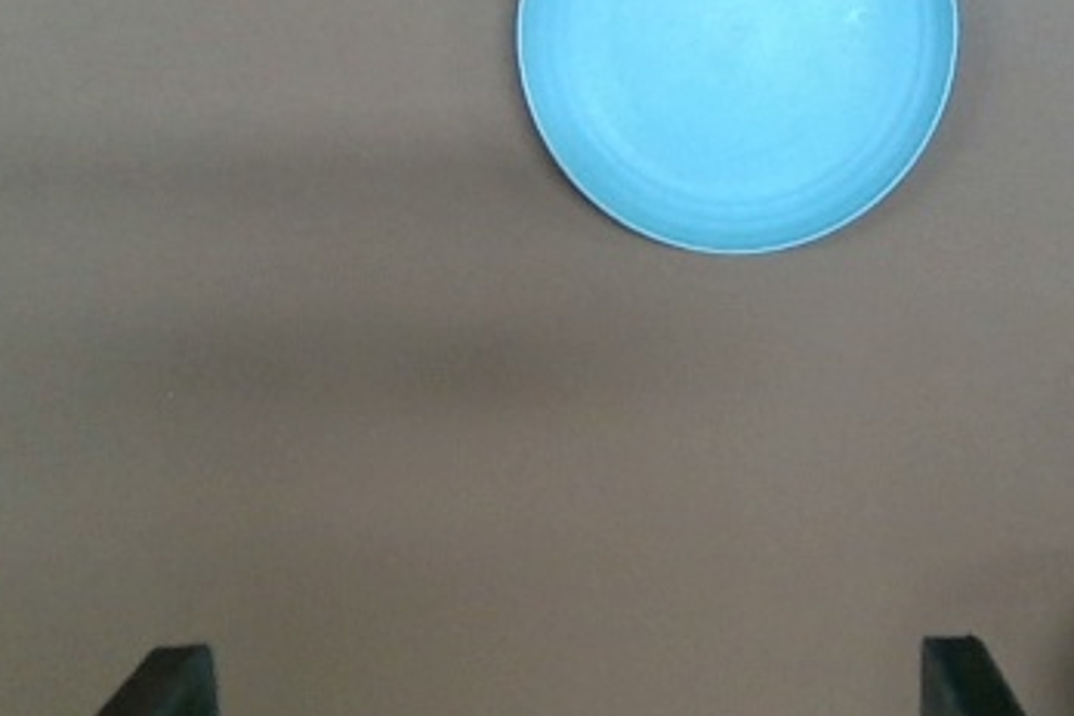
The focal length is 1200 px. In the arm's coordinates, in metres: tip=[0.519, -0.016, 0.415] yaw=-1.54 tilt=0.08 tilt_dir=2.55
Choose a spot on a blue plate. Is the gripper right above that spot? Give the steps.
Blue plate: pixel (739, 29)
Spot straight below the gripper: (659, 193)
Error right in the picture ≈ 0.037 m
Error up in the picture ≈ 0.076 m
Picture right, in the arm's axes = (cos(yaw), sin(yaw)) = (cos(-1.54), sin(-1.54)) = (0.031, -1.000)
Picture up, in the arm's axes = (-sin(yaw), cos(yaw)) = (1.000, 0.031)
Move = error right × picture right + error up × picture up = 0.037 × (0.031, -1.000) + 0.076 × (1.000, 0.031) = (0.077, -0.035) m
Goal = tip + move = (0.519, -0.016) + (0.077, -0.035) = (0.596, -0.051) m
Length of the move = √(0.077² + (-0.035)²) = 0.085 m
Lined up (within 0.02 m)? 0.085 ≥ 0.02, so no
